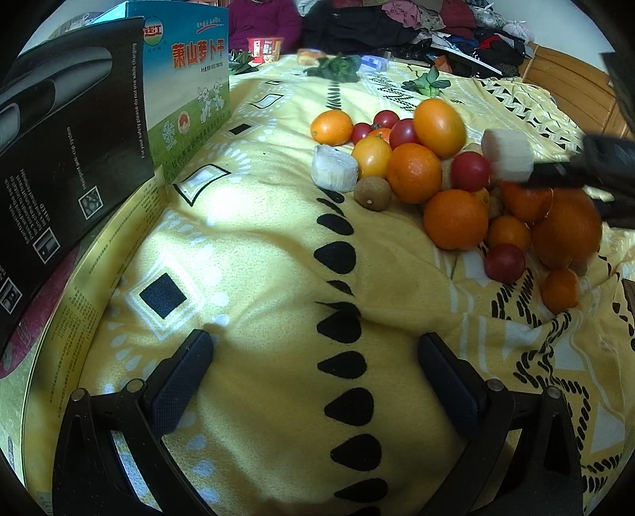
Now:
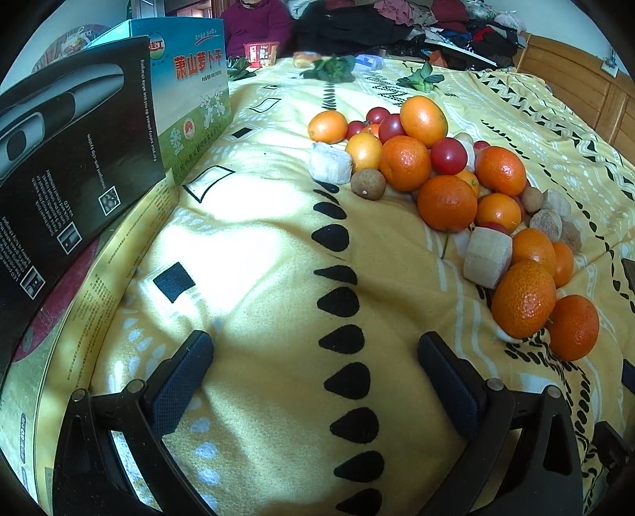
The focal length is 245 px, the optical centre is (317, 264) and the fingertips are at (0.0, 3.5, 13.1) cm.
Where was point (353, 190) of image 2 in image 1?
[355, 199]
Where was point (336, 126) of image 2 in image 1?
[341, 127]
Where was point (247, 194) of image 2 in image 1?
[243, 199]
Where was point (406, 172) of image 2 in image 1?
[414, 183]
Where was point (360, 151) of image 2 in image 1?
[368, 156]
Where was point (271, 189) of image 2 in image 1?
[270, 195]
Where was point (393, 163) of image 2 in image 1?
[400, 172]
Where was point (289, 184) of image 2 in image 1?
[290, 190]
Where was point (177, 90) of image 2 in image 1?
[173, 80]
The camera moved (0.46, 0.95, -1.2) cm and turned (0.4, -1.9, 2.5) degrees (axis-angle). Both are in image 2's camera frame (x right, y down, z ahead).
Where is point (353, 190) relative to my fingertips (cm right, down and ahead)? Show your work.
In image 1: (355, 199)
Lens distortion: small
Without the rotation = (355, 199) rotated by (-0.4, 1.9, -2.5) degrees = (360, 199)
Disparity in y = 199 − 190 = 9 px, too small to triangulate
Depth by eye ≈ 16.5 cm
Right of the camera ≈ 2.5 cm
Down from the camera ≈ -5.2 cm
From the fingertips = (right, down, depth) − fingertips = (2.5, -5.2, 16.5) − (0.0, 3.5, 13.1) = (2.5, -8.7, 3.4) cm
Between the fingers? no
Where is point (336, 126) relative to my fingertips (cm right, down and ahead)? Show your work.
In image 1: (341, 127)
Lens distortion: too large to triangulate
Depth by eye ≈ 20.8 cm
Right of the camera ≈ 1.8 cm
Down from the camera ≈ -13.3 cm
From the fingertips = (right, down, depth) − fingertips = (1.8, -13.3, 20.8) − (0.0, 3.5, 13.1) = (1.8, -16.8, 7.7) cm
Between the fingers? no
